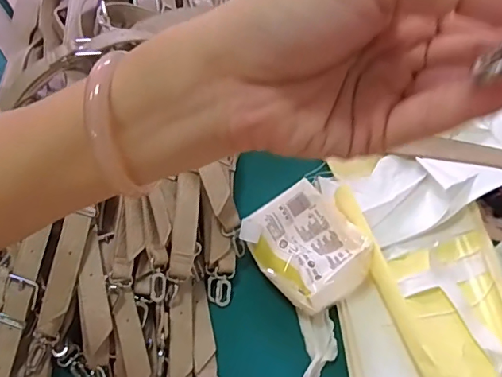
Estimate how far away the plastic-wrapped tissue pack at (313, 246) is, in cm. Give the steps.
Opposite edges: (268, 202), (347, 295)
Actual size ≈ 13.4 cm
Size in the image = √((347 − 268)² + (295 − 202)²) = 122 px
Focal length ≈ 490 px
Distance from the camera = focal length × actual size ÷ size in the image = 490 × 13.4 ÷ 122 = 53.8 cm
